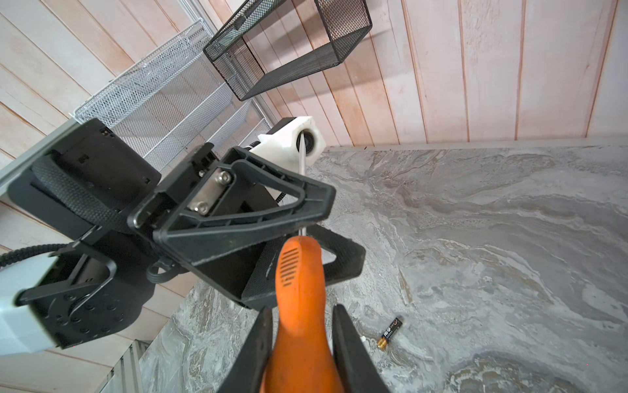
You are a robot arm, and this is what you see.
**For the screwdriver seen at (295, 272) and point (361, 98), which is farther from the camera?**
point (361, 98)

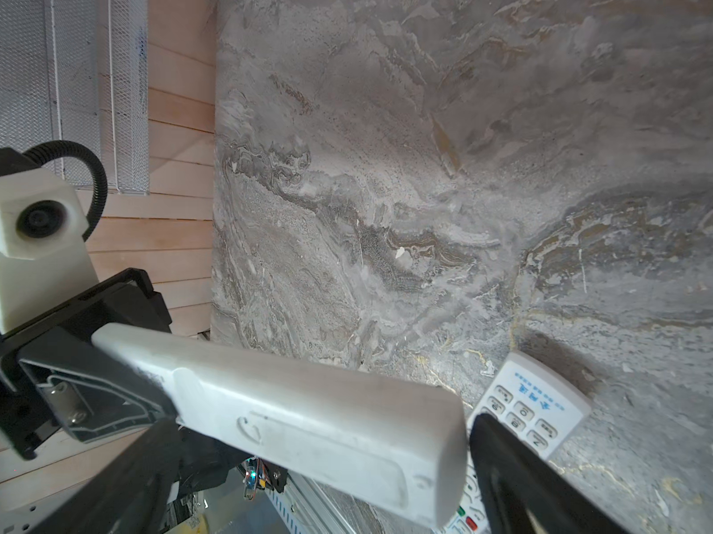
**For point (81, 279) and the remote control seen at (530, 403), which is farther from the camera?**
the remote control seen at (530, 403)

